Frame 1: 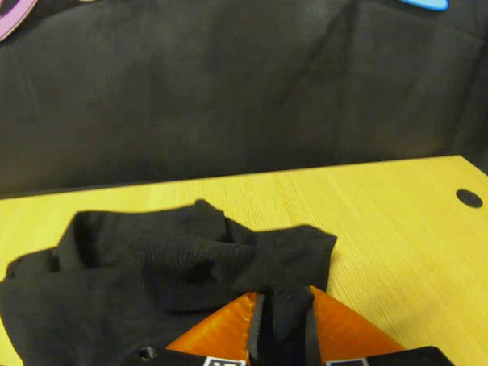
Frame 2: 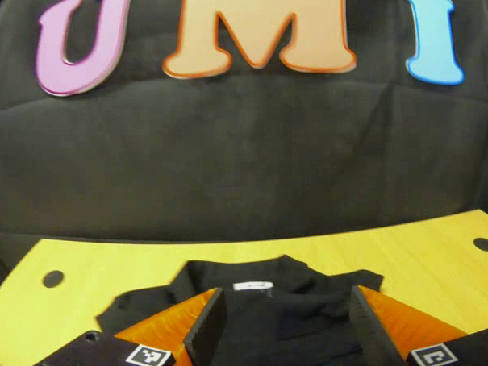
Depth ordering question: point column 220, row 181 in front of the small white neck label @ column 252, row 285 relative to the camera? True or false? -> false
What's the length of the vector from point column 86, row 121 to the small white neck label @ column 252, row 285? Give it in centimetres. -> 44.4
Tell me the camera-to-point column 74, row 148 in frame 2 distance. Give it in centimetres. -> 43.0
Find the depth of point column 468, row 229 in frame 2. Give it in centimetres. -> 40.4
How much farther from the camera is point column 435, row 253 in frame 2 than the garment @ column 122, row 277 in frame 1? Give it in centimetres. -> 15.2
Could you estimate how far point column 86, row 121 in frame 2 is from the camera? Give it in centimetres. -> 41.6
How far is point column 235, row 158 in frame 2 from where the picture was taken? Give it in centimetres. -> 45.1
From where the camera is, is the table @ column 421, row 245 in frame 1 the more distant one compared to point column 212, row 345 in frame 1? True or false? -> true
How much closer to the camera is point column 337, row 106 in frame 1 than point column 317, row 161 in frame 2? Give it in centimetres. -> 8.2
